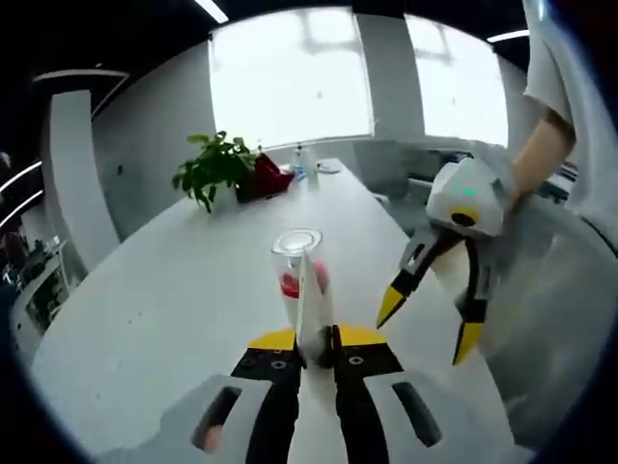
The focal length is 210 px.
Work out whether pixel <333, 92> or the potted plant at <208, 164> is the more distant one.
pixel <333, 92>

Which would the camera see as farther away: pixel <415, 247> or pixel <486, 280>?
pixel <415, 247>

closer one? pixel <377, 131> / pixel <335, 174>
pixel <335, 174>

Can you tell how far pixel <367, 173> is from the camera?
1.52 m

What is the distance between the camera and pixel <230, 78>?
1.73 m

